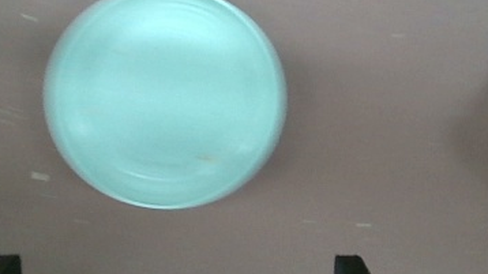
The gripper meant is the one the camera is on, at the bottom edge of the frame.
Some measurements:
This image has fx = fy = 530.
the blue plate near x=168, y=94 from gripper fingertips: 12.3 inches
